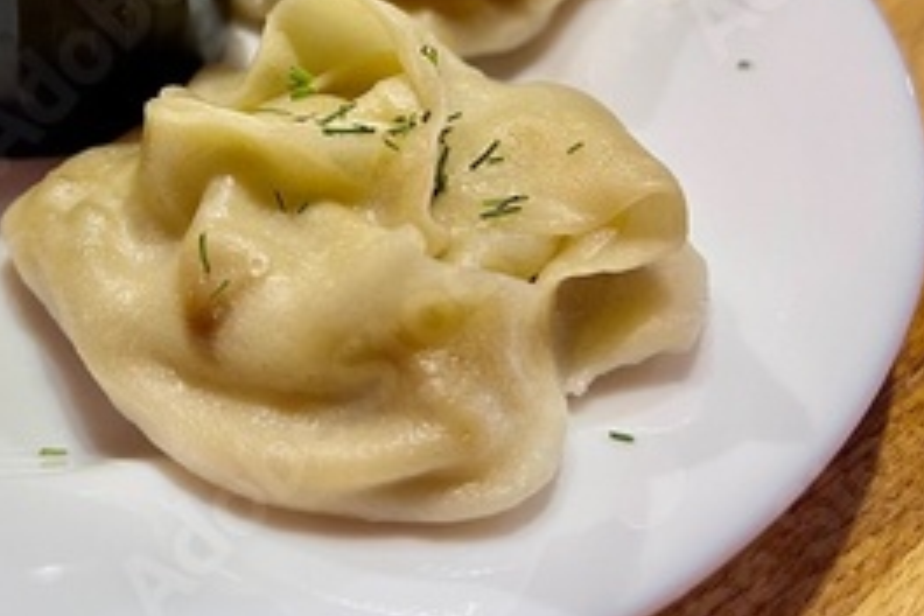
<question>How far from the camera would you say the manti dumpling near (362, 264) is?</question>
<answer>Roughly 29.6 centimetres from the viewpoint.</answer>
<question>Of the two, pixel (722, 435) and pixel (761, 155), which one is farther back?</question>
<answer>Pixel (761, 155) is the farther one.</answer>
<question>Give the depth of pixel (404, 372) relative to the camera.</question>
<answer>About 29.5 centimetres from the camera.</answer>
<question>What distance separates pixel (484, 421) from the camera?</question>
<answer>Its depth is about 28.6 centimetres.</answer>
